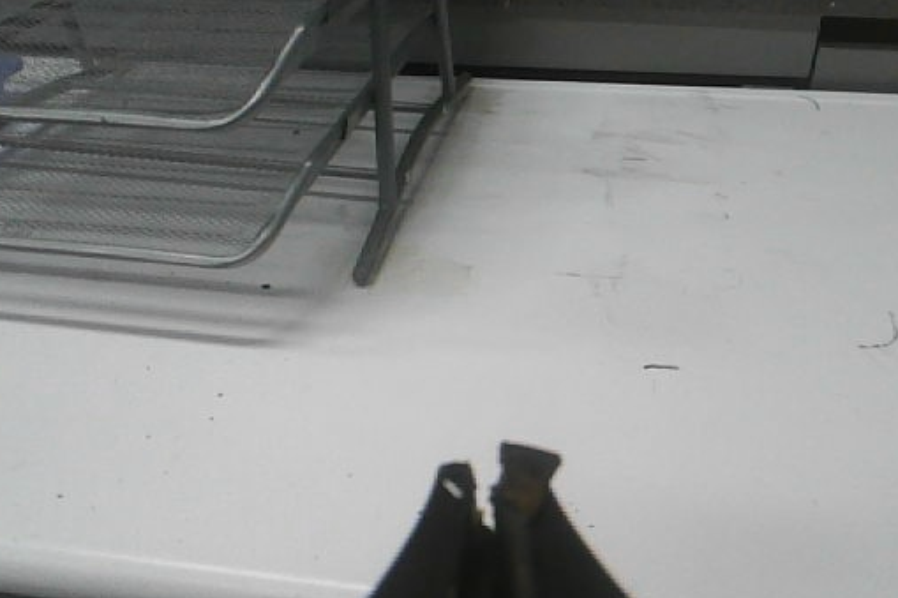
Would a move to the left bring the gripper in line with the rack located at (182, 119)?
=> Yes.
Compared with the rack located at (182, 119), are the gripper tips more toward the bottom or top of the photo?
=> Bottom.
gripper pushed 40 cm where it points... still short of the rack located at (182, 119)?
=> No.
